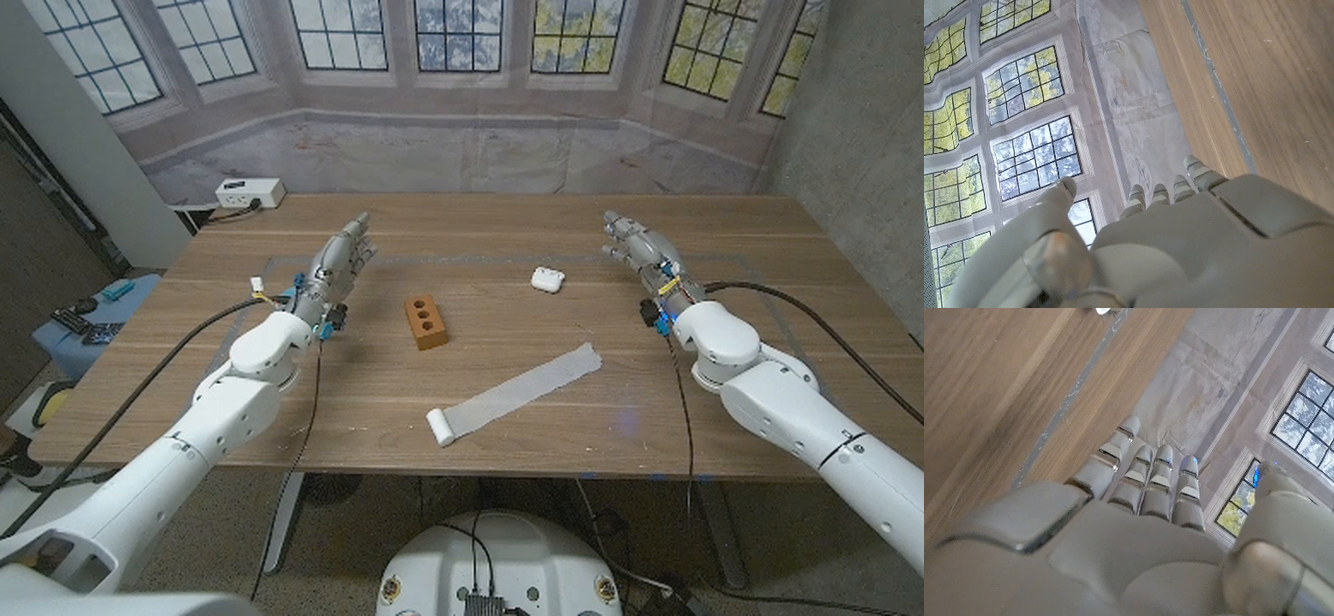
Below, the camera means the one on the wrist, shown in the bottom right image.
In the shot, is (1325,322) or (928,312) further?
(1325,322)

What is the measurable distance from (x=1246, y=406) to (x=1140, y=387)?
0.248 metres

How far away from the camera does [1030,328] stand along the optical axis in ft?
0.613

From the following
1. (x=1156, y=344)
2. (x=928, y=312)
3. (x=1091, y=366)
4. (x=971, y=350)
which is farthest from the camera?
(x=1156, y=344)

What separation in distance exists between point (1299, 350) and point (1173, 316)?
0.321 m

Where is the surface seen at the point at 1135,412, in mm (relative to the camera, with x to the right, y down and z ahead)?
(21, -108, 544)

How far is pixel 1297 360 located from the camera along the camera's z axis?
1.587 feet

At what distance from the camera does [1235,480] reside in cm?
49.2

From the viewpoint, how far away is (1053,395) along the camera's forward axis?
257 mm

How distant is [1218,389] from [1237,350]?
3.96 inches

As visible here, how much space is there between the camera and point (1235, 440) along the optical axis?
0.497 meters

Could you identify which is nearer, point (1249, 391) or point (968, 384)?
point (968, 384)

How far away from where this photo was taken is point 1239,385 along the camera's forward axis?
505mm

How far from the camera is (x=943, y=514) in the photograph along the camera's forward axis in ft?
0.740

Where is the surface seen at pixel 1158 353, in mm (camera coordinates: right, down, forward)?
(65, -211, 480)

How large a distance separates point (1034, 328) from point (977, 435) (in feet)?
0.293

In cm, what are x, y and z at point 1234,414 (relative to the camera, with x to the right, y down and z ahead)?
(24.7, -10.3, 50.2)

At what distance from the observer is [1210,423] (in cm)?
51.1

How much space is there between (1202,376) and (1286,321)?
0.244 m

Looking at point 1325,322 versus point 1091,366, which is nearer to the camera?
point 1091,366

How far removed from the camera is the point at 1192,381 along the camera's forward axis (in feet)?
1.727

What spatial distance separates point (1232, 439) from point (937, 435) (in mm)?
487

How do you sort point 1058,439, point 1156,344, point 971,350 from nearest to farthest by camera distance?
point 971,350, point 1058,439, point 1156,344
